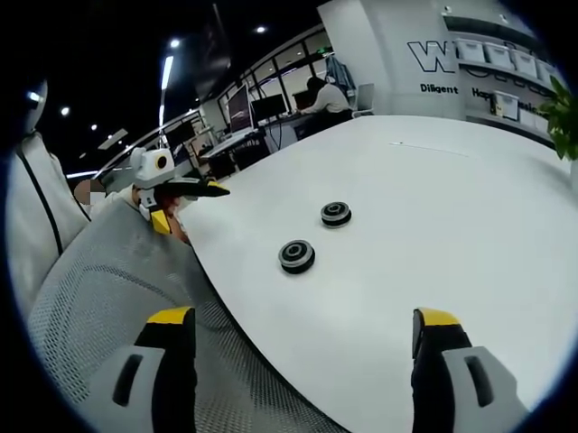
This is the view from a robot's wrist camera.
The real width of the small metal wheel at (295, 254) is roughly four centimetres.
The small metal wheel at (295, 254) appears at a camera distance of twenty-two centimetres.
